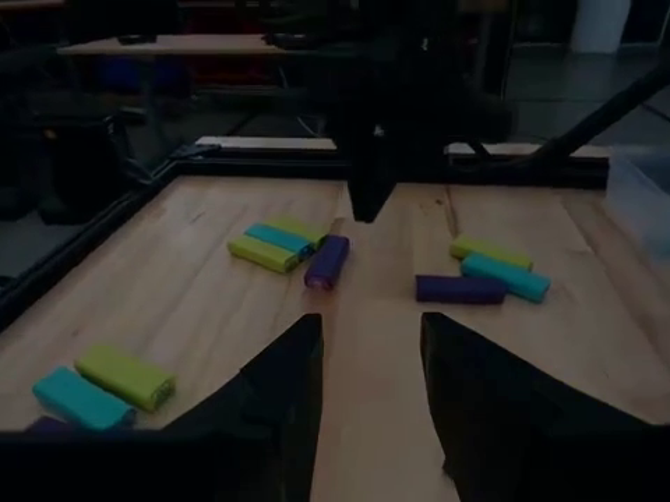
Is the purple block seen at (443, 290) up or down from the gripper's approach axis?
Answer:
down
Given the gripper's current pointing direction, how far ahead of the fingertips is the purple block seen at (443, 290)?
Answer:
26.3 centimetres
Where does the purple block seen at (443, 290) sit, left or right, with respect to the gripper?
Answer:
right
